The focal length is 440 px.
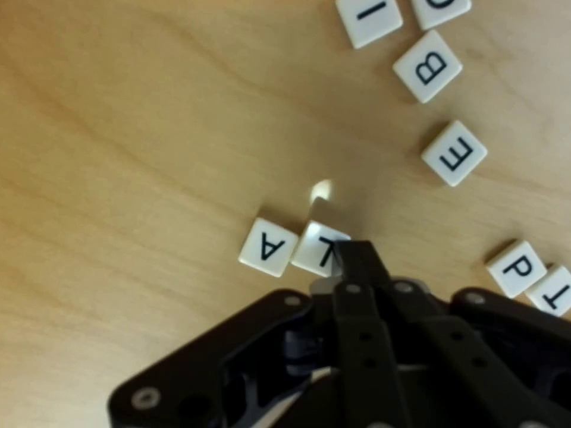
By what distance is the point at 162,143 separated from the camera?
0.528ft

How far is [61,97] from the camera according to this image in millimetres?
154

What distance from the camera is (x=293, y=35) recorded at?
0.16 metres

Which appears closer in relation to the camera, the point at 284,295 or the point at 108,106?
the point at 284,295

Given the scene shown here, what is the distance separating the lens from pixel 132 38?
15.2cm

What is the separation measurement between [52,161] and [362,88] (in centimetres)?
11.8

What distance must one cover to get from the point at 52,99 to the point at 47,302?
7.9cm

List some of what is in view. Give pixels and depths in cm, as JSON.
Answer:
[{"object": "letter tile", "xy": [315, 246], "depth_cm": 17.2}]

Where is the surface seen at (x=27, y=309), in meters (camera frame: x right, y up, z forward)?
(-0.103, -0.038, 0.171)

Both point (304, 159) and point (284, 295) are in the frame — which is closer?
point (284, 295)

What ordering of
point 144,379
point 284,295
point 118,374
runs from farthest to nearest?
point 118,374 → point 284,295 → point 144,379

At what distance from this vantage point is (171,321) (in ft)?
0.58

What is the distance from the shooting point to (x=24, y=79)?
5.99 inches

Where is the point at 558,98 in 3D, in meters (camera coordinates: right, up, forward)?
(0.105, 0.044, 0.170)

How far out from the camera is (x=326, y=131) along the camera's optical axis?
0.541 ft

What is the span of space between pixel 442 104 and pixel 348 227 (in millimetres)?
59

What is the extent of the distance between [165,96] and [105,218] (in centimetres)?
5.2

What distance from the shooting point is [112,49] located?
5.99 inches
